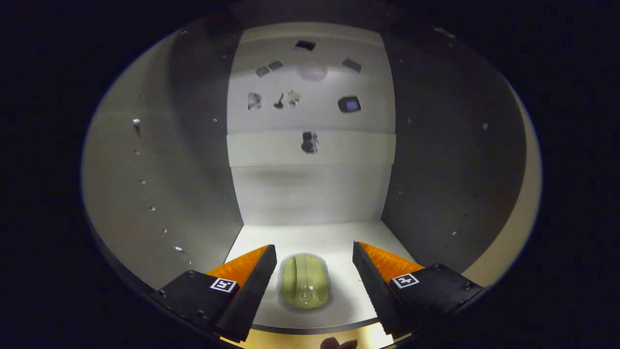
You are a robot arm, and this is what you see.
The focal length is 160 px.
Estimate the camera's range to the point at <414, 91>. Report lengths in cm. Roughly 20.4 cm.
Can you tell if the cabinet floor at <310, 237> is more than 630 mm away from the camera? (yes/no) No.
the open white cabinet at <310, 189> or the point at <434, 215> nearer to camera The point at <434, 215>.
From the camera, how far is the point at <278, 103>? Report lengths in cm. Roughly 26.7 cm.
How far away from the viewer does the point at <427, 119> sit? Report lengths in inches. Roughly 7.7 in.
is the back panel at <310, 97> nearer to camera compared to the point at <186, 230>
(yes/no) No.
